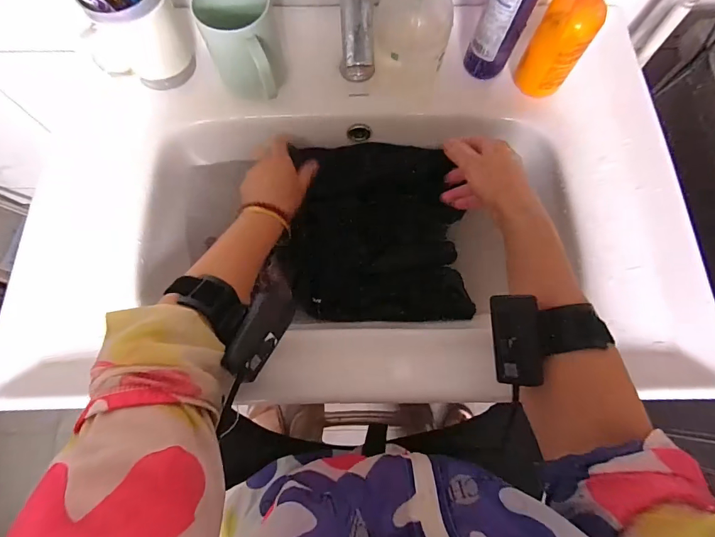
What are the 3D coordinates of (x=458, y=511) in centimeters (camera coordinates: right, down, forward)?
(7.9, 19.1, 30.6)

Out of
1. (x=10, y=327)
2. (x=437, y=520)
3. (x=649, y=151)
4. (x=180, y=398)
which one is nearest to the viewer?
(x=180, y=398)

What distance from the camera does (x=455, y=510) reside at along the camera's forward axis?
1.008ft

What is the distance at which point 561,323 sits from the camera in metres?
0.307

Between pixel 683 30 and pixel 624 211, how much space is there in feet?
0.812

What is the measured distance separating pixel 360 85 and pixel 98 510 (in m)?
0.476

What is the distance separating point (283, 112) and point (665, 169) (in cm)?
45.0

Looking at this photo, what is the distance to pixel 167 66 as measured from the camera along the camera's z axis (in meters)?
0.430

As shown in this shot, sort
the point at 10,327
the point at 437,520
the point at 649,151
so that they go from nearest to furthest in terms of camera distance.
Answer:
the point at 437,520 → the point at 10,327 → the point at 649,151

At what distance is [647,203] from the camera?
409 millimetres

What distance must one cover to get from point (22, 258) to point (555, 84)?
60.9cm

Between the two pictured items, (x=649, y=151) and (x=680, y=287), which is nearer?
(x=680, y=287)

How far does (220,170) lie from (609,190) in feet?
1.590

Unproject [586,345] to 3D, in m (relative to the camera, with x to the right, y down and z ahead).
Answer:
(0.180, 0.060, 0.304)

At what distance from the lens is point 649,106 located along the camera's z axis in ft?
1.444

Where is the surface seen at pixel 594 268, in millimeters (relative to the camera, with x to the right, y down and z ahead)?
(254, 0, 411)

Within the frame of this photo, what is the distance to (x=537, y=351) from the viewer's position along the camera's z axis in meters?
0.302

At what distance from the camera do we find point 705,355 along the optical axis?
1.186 ft

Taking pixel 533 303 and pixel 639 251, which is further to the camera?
pixel 639 251

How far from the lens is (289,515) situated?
0.761 ft

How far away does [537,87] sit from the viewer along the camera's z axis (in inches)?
17.74

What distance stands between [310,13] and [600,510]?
1.893ft

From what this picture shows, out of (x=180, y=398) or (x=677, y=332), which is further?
(x=677, y=332)
